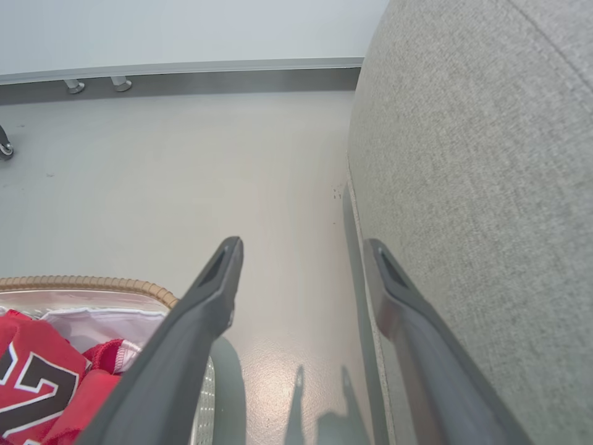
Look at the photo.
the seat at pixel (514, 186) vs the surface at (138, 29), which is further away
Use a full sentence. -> Of the seat at pixel (514, 186) and the surface at (138, 29), the one sitting further away is the surface at (138, 29).
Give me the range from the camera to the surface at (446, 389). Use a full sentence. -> Seen from the camera, the surface at (446, 389) lies at a depth of 0.061 m.
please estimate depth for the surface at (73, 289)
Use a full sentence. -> The scene depth at the surface at (73, 289) is 0.248 m.
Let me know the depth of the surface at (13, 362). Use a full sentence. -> Seen from the camera, the surface at (13, 362) lies at a depth of 0.206 m.
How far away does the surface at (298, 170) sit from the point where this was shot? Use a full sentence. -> In camera coordinates, the surface at (298, 170) has a depth of 0.483 m.
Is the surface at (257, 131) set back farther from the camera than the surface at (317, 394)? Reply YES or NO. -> YES
